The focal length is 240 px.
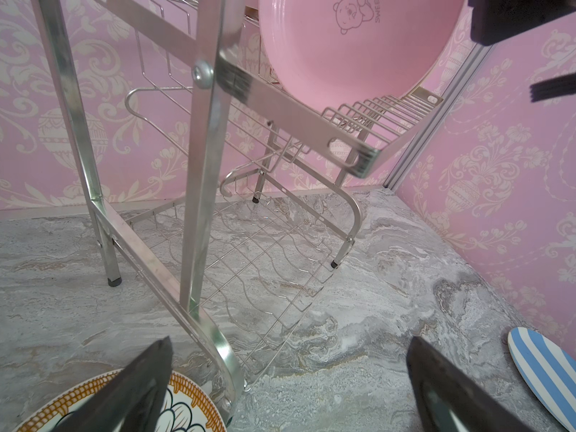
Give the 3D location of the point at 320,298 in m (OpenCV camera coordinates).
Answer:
(0.059, 0.140, 0.442)

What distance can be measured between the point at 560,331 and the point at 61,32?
999mm

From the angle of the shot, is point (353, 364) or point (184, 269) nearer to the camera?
point (184, 269)

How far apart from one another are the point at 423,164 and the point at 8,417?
99.3 centimetres

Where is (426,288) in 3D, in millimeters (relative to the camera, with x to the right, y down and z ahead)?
(317, 153, 553)

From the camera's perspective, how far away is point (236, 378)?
0.206 meters

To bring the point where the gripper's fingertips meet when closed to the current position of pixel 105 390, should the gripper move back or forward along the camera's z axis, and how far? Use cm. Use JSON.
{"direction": "back", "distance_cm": 2.7}

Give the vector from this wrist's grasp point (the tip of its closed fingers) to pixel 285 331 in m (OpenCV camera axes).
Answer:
(-0.004, 0.117, 0.285)

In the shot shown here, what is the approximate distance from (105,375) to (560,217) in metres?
0.903

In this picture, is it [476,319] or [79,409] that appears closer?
[79,409]

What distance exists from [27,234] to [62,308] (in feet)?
0.453

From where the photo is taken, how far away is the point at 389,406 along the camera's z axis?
349mm

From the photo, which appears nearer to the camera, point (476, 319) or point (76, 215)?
point (76, 215)

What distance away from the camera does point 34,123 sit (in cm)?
34.0

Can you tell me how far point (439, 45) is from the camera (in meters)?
0.237

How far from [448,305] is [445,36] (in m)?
0.504

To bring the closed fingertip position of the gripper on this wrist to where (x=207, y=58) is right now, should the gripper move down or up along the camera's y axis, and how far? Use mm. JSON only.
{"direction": "up", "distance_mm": 106}

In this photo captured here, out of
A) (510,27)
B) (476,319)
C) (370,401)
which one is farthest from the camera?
(476,319)

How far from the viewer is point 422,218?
33.05 inches

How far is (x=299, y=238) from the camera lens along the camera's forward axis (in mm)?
536

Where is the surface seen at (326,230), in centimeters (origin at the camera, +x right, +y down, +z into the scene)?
(9.3, 3.3, 58.5)

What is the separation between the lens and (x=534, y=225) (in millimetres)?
608

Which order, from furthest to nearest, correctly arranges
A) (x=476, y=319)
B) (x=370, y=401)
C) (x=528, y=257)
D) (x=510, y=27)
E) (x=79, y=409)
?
1. (x=528, y=257)
2. (x=476, y=319)
3. (x=370, y=401)
4. (x=510, y=27)
5. (x=79, y=409)

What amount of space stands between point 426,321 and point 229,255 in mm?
406

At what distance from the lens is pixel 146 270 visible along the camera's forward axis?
0.731 ft

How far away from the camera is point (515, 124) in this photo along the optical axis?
2.019ft

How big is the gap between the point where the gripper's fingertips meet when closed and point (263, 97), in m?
0.095
